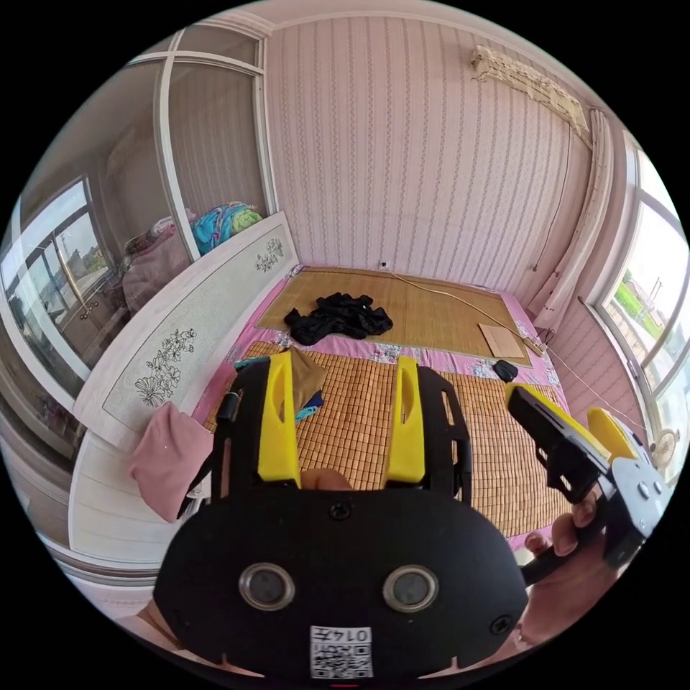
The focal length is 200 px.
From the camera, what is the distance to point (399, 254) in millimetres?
1706

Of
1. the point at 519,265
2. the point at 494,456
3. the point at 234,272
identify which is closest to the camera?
the point at 494,456

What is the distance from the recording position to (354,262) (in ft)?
6.06

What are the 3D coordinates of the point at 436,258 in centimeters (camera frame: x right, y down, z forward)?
(82.3, -85.5, 165.5)

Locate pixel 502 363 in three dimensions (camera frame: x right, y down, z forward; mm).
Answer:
(1002, 79, 1089)

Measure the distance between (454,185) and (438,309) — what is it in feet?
3.40

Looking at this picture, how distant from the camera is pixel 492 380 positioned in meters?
1.02

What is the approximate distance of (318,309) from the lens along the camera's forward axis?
1.36m

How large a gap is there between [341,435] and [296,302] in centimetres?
103.2

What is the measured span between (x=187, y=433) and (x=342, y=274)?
165.1cm

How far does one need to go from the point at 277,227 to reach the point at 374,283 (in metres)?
0.97

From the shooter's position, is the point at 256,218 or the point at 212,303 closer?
the point at 212,303

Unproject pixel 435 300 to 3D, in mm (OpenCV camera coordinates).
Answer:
(714, -406, 1519)

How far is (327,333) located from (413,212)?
125.0cm

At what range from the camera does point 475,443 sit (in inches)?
31.37

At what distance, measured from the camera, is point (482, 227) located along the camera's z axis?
52.20 inches

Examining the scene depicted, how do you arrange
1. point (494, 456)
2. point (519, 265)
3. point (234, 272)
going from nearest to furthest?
point (494, 456) < point (234, 272) < point (519, 265)

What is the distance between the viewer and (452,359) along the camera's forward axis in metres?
1.13

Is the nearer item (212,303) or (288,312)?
(212,303)

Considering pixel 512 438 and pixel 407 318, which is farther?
pixel 407 318

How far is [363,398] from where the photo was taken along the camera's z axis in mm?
958

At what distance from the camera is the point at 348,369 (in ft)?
3.52

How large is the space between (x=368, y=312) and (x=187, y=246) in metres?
1.16
